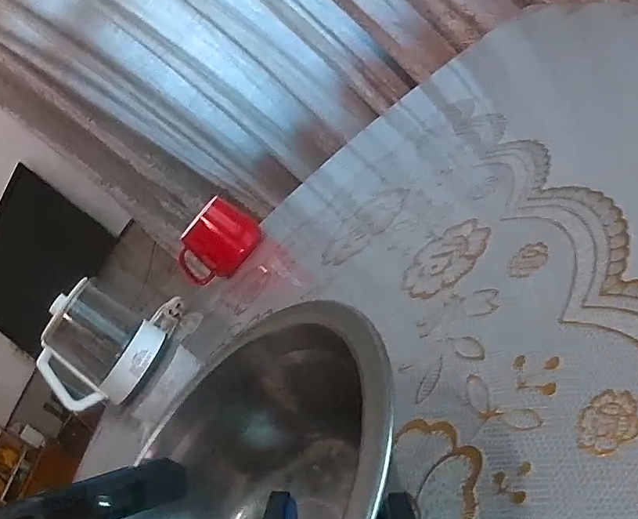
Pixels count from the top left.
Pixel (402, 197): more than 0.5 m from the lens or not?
no
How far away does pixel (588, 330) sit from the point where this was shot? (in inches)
5.5 in
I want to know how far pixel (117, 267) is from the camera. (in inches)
83.4 in
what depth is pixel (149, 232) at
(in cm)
192.9 cm
